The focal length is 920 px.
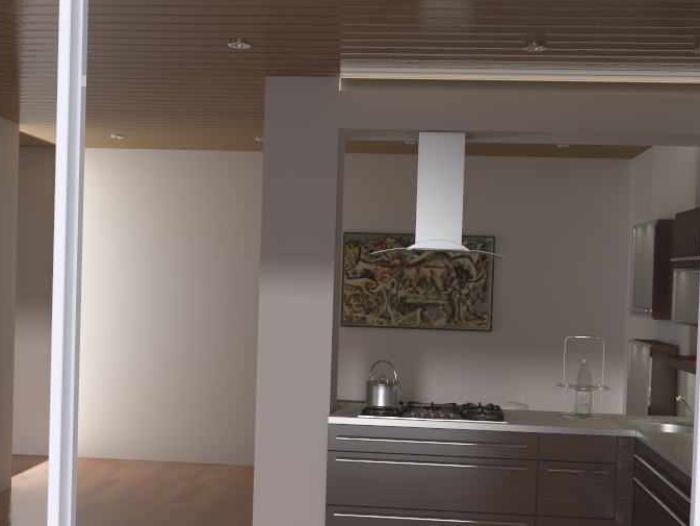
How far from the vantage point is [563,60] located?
4.43m

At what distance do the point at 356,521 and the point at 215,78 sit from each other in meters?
2.50

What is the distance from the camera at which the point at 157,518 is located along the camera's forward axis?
609cm

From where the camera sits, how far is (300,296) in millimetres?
4935

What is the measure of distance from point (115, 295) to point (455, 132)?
4.15 m

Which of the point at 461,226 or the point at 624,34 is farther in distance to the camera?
the point at 461,226

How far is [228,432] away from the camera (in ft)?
26.0

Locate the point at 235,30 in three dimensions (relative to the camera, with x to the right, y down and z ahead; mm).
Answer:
(-500, -1013, 4085)

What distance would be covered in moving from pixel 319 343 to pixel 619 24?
2192 mm

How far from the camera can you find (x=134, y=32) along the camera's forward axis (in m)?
4.18

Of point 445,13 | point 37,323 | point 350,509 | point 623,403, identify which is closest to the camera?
point 445,13

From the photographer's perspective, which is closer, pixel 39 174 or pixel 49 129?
pixel 49 129

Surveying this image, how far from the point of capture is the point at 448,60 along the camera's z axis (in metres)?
4.51

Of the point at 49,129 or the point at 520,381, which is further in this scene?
the point at 520,381

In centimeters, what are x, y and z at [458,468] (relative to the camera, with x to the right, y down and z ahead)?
(56, 107, 477)

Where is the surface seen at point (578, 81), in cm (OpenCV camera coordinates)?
(120, -94, 486)

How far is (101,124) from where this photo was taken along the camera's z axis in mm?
6776

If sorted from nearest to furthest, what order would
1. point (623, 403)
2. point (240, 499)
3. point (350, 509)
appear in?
point (350, 509), point (240, 499), point (623, 403)

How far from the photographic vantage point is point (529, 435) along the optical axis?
4741 mm

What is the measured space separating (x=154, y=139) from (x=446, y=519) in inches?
161

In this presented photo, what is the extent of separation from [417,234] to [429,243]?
0.08 metres

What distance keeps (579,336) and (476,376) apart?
8.75 feet

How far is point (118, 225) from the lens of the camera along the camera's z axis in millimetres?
8050
